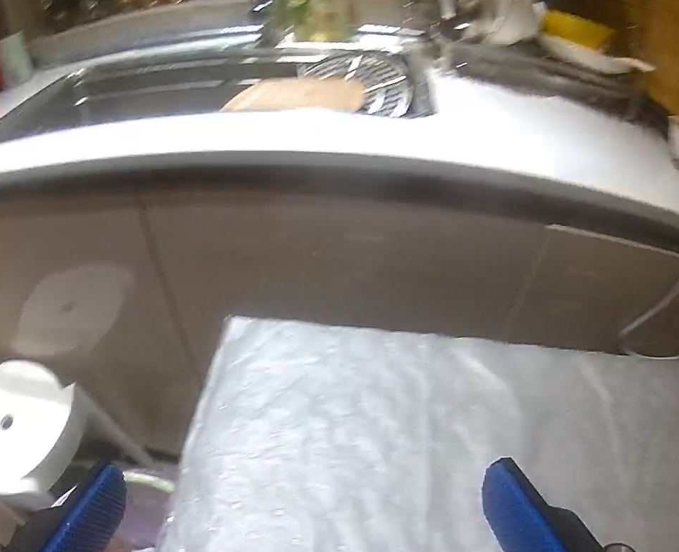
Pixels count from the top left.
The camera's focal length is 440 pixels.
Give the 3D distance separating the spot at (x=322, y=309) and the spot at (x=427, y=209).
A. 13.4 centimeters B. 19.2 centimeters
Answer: B. 19.2 centimeters
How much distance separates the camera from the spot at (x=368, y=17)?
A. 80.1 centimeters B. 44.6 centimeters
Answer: A. 80.1 centimeters
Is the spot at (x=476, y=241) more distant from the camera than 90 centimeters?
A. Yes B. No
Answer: B. No
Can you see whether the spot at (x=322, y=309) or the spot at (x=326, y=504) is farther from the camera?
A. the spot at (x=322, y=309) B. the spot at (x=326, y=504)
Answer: A. the spot at (x=322, y=309)
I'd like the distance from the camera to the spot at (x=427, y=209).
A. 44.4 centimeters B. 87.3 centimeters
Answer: A. 44.4 centimeters
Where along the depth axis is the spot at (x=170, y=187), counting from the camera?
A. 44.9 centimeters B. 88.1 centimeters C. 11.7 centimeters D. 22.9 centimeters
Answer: A. 44.9 centimeters
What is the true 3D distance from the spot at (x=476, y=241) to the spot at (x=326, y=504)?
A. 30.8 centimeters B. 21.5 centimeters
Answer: A. 30.8 centimeters
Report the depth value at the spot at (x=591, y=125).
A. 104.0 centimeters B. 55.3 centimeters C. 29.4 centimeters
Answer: B. 55.3 centimeters
